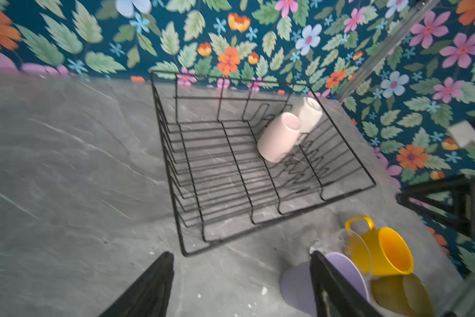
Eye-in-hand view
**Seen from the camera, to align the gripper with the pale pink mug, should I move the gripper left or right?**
Right.

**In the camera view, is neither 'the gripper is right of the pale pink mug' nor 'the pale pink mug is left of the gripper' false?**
No.

